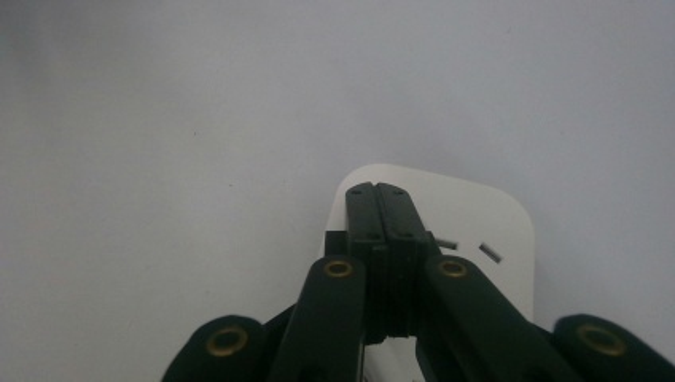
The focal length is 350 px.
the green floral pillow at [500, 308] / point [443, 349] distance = Not in the image
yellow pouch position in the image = Not found
